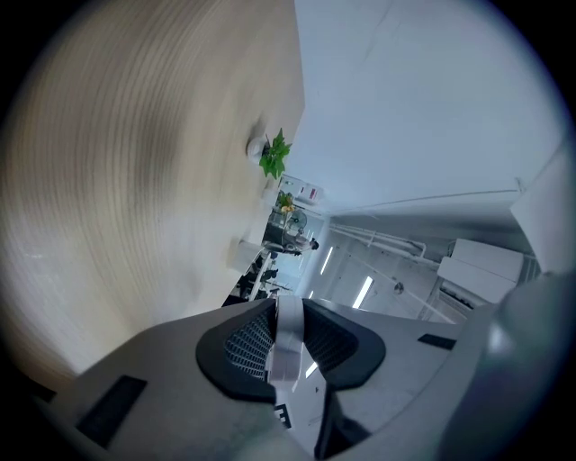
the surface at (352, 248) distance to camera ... 560.1 centimeters
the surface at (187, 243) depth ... 21.8 centimeters
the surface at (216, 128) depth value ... 17.3 centimeters
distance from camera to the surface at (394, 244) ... 227.9 centimeters
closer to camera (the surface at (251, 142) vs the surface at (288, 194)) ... the surface at (251, 142)
